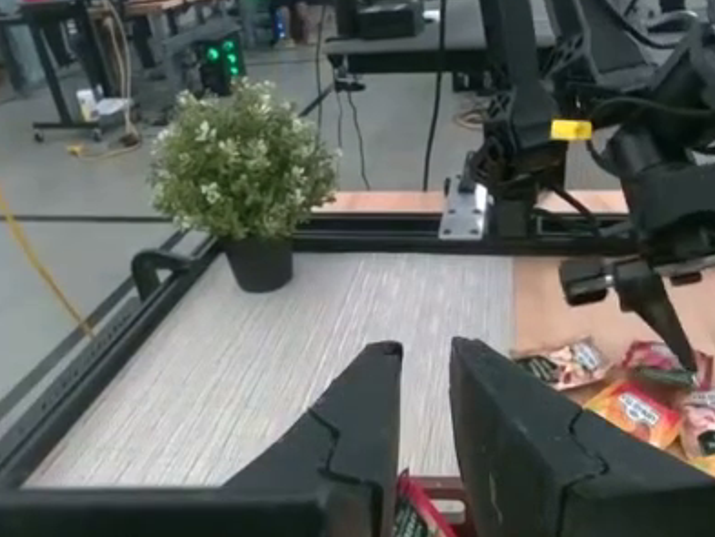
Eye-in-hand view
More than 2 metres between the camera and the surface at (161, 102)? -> yes
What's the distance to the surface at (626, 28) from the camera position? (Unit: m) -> It's 0.484 metres away.
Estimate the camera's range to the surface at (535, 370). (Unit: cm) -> About 49.8 centimetres from the camera.
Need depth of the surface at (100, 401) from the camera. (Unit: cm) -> About 53.2 centimetres.
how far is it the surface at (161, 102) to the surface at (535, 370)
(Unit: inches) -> Estimated: 175.6 inches.
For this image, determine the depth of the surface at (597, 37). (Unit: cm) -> Close to 47.9 centimetres.
